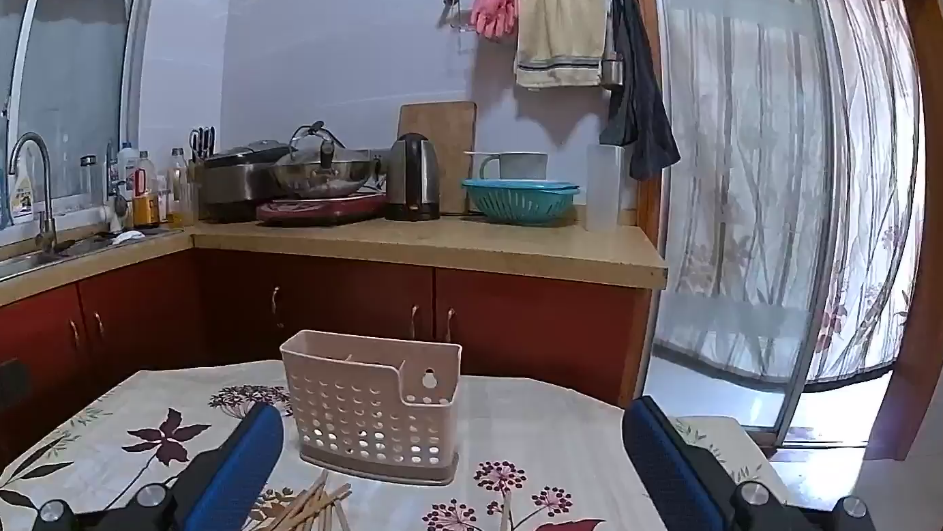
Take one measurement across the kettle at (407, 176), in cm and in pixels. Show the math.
Real span ~ 13.5 cm
Edge pixels: (386, 176), (438, 176)
Span in the image = 438 - 386 = 52 px
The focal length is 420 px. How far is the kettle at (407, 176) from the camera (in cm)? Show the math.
Distance = focal length * real span / span in the image = 420 * 13.5 / 52 = 109.0 cm
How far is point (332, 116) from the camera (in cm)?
136.6
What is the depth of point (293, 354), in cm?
40.1
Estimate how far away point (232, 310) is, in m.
0.992
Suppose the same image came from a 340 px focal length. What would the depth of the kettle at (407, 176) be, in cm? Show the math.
Distance = focal length * real span / span in the image = 340 * 13.5 / 52 = 88.3 cm
